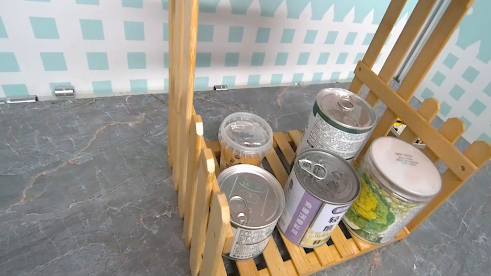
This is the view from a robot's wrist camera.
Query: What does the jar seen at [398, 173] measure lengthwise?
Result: 12.4 centimeters
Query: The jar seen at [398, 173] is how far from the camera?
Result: 29.9 centimeters
